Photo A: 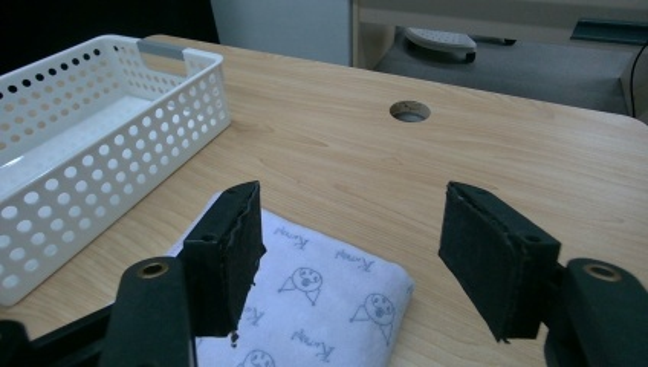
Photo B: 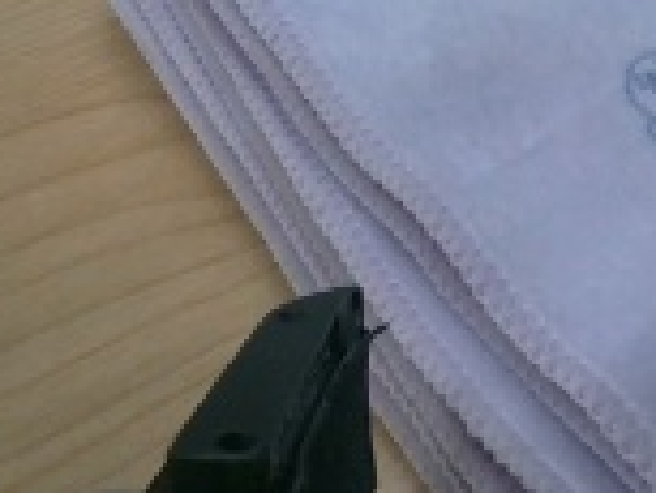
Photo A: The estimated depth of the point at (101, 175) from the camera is 11 inches.
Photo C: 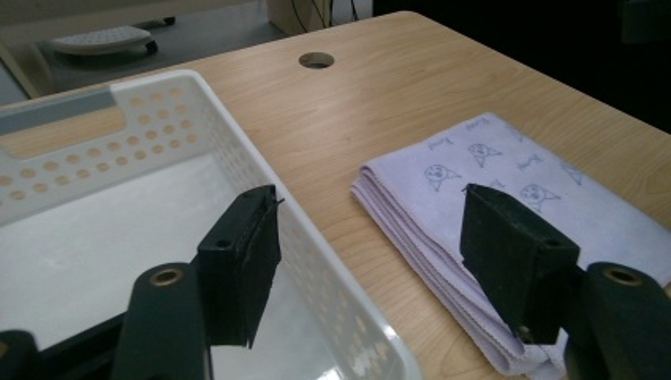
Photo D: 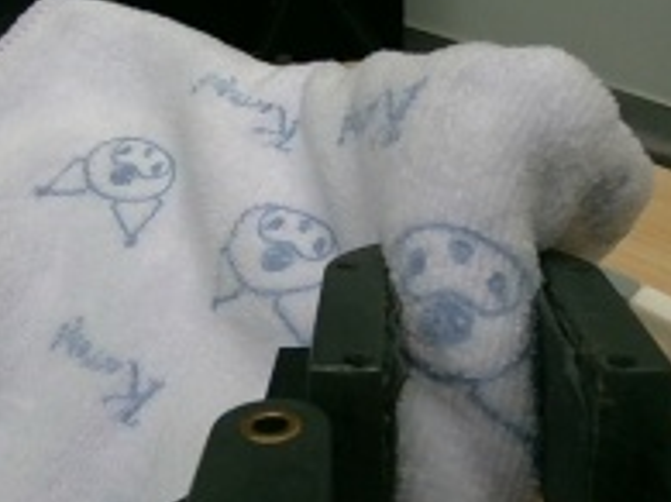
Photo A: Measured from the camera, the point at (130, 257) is 11 inches away.
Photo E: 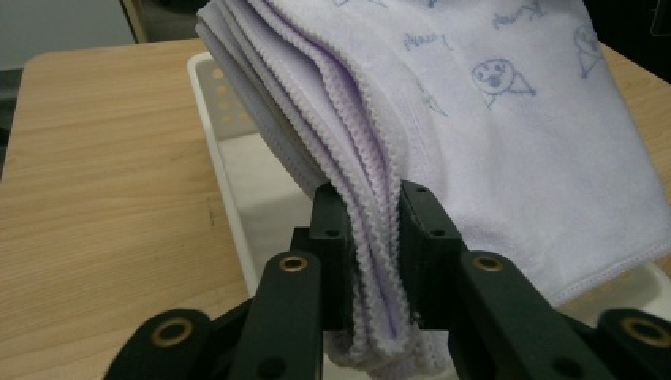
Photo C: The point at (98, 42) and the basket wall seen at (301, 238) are 72 inches apart.
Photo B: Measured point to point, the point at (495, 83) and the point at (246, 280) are 2 inches apart.
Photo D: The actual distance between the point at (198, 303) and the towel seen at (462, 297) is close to 2 inches.
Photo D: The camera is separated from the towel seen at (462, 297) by 4 inches.
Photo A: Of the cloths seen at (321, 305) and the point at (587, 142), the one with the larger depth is the point at (587, 142).
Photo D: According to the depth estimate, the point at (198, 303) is 5 inches from the camera.
